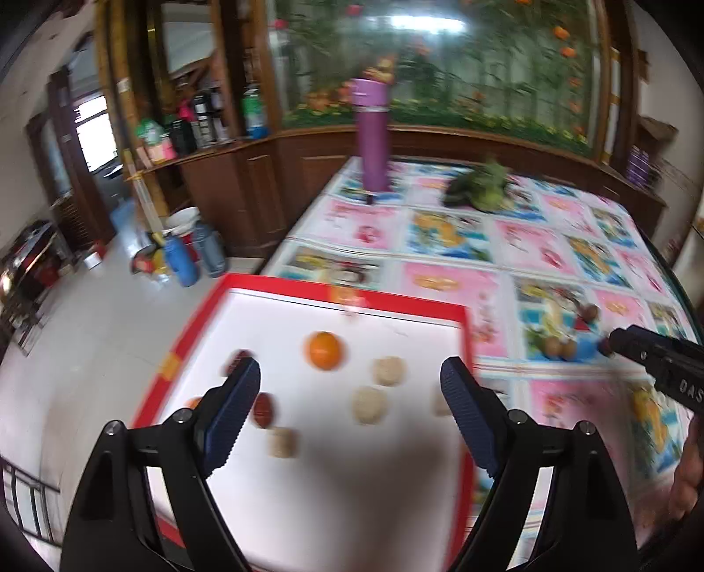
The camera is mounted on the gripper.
1. For an observer way out past the orange located at column 326, row 350 and the purple bottle located at column 370, row 96, facing the camera, which would be the foreground object, the orange located at column 326, row 350 or the purple bottle located at column 370, row 96?
[A] the orange [B] the purple bottle
[B] the purple bottle
2. Suppose someone stood far beyond both objects, looking straight back toward the camera. Which would be farther from them, the purple bottle located at column 370, row 96 or the orange located at column 326, row 350?
[A] the purple bottle [B] the orange
[B] the orange
